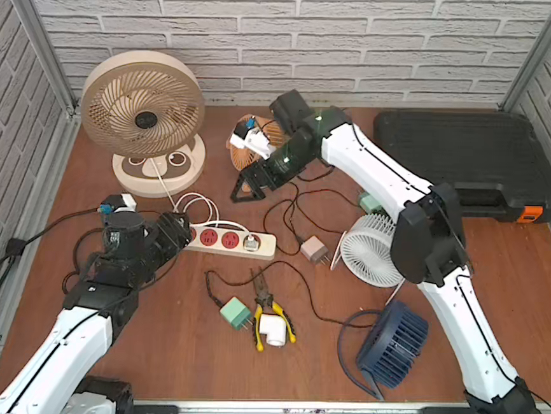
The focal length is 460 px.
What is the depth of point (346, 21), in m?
1.068
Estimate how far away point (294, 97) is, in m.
0.828
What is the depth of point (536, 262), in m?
0.955
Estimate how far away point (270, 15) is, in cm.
106.2
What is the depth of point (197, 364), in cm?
82.5
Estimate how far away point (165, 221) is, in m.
0.781
